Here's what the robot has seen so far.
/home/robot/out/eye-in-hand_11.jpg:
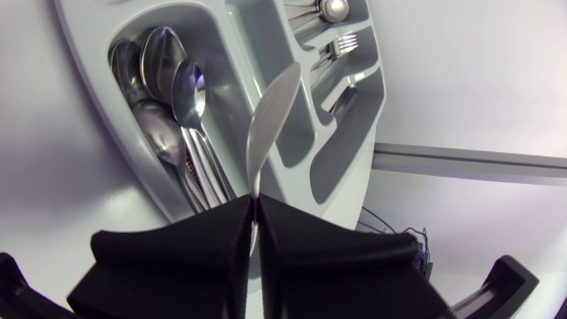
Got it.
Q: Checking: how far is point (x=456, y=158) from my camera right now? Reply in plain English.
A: The estimated depth of point (x=456, y=158) from the camera is 44.1 cm.
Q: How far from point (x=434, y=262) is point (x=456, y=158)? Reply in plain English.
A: As the crow flies, point (x=456, y=158) to point (x=434, y=262) is 114.5 cm.
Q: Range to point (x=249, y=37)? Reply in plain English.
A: The image puts point (x=249, y=37) at a depth of 14.5 cm.
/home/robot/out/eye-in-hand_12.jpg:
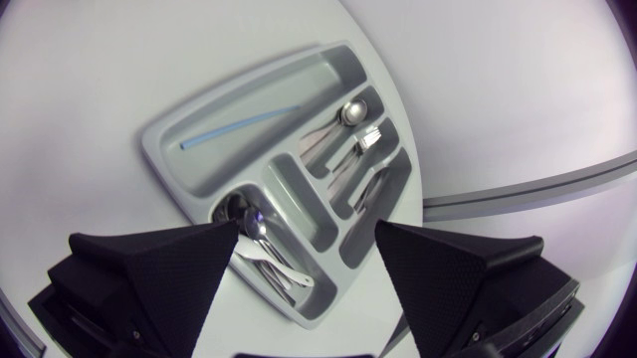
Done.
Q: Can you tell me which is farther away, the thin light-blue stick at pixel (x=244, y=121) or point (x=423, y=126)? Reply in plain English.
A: Between the thin light-blue stick at pixel (x=244, y=121) and point (x=423, y=126), the object deeper in the scene is point (x=423, y=126).
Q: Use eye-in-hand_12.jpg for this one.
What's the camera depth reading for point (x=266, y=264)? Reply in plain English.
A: Point (x=266, y=264) is at a depth of 22.8 cm.
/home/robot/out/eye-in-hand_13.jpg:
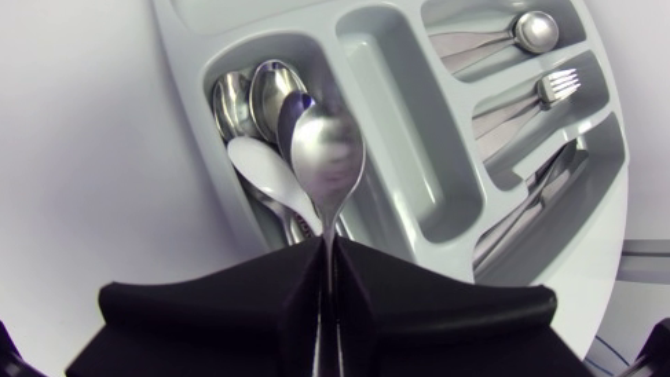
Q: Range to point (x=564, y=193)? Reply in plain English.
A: From the viewpoint of this photo, point (x=564, y=193) is 23.3 cm away.
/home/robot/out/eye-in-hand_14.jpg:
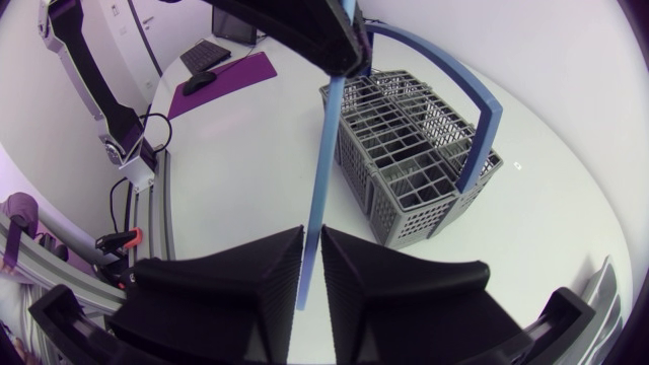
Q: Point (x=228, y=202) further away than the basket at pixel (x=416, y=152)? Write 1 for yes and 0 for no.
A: 1
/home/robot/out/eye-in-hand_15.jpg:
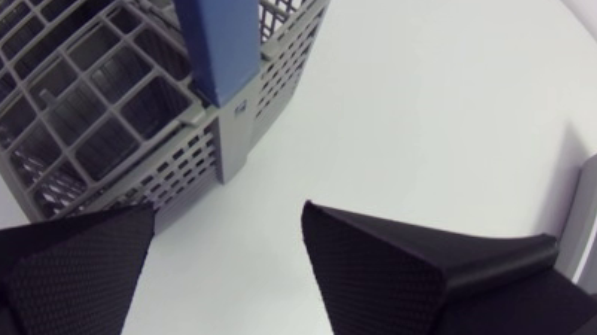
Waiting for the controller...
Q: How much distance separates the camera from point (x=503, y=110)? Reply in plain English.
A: In this image, the depth of point (x=503, y=110) is roughly 27.0 cm.
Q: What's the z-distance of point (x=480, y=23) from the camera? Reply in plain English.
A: Point (x=480, y=23) has a depth from the camera of 29.7 cm.
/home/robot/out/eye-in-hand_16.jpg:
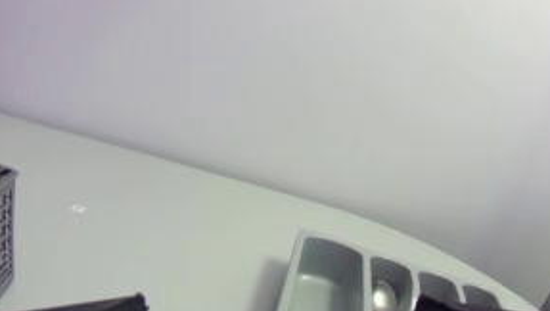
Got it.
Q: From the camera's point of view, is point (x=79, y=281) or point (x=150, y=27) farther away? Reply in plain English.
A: Between point (x=150, y=27) and point (x=79, y=281), the more distant from the lens is point (x=150, y=27).
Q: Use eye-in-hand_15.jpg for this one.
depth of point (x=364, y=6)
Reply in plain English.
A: From where the picture was taken, point (x=364, y=6) is about 27.0 cm away.
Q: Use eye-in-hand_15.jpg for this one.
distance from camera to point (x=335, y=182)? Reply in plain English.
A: The scene depth at point (x=335, y=182) is 22.3 cm.
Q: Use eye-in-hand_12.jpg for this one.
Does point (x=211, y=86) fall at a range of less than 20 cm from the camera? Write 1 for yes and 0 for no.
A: 0
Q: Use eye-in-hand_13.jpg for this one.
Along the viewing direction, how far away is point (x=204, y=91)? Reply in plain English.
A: By my estimate, point (x=204, y=91) is 12.1 cm from the camera.
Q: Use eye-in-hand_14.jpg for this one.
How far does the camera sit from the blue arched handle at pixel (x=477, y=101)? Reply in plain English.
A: The blue arched handle at pixel (x=477, y=101) is at a depth of 13.1 cm.
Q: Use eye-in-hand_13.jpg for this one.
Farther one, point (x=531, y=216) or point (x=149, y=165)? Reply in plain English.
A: Of point (x=531, y=216) and point (x=149, y=165), the more remote from the camera is point (x=531, y=216).
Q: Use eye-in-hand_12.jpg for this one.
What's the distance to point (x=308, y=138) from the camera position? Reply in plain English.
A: Point (x=308, y=138) appears at a camera distance of 31.4 cm.
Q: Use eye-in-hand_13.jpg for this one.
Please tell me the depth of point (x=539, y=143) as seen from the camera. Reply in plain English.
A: The depth of point (x=539, y=143) is 20.9 cm.
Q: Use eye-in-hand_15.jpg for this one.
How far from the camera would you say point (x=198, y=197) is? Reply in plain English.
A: The distance between the camera and point (x=198, y=197) comes out to 19.8 cm.
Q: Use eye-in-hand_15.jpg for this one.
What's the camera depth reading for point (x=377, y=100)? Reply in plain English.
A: The distance from the camera to point (x=377, y=100) is 24.5 cm.
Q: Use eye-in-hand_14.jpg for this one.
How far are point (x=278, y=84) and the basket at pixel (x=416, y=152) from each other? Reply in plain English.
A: From point (x=278, y=84) to the basket at pixel (x=416, y=152) it is 45.1 cm.
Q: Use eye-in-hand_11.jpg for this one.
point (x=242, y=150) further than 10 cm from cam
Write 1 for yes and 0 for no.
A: 1
